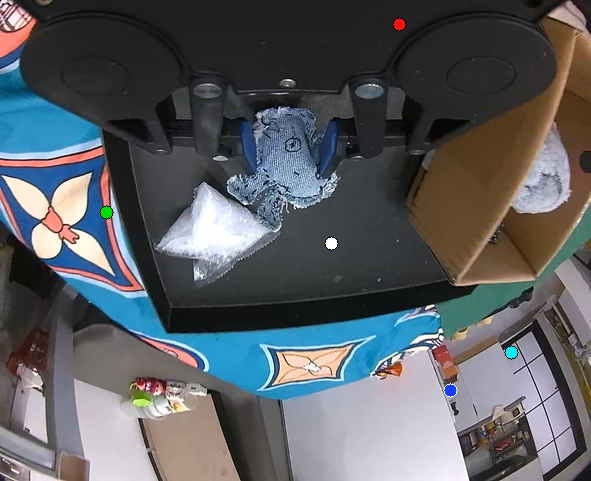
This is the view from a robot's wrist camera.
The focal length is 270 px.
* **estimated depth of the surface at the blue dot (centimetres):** 134.1
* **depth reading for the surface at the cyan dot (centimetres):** 210.3
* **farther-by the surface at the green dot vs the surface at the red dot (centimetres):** 16.5
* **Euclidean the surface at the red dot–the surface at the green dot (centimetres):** 24.3
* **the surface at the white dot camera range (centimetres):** 26.4
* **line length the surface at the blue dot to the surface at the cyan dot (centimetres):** 167.6
